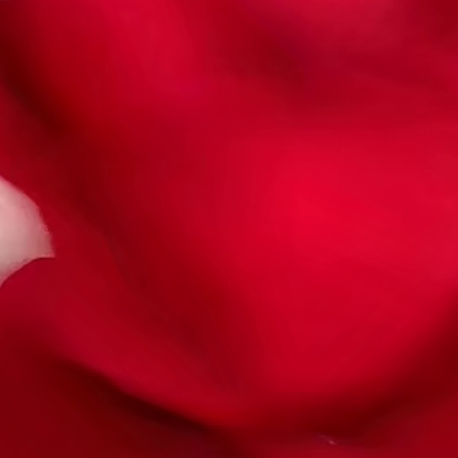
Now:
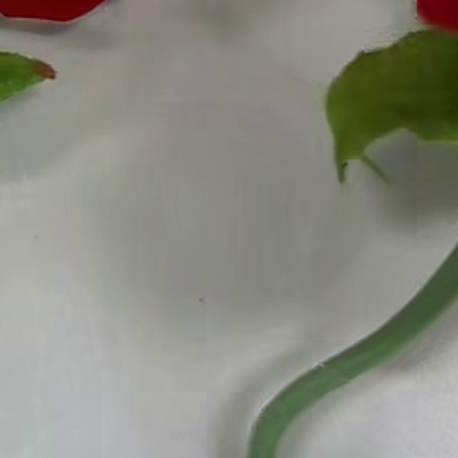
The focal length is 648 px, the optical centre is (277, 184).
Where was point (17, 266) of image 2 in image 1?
out of view
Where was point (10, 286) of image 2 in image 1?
out of view
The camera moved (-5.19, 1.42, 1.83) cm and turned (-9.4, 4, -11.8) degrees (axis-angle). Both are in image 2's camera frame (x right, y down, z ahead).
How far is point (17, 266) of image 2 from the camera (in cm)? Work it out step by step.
Match in image 1: out of view, so can't triangulate
Estimated depth ~ 9.4 cm
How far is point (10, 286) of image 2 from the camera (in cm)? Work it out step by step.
Match in image 1: out of view, so can't triangulate
Estimated depth ~ 9.4 cm
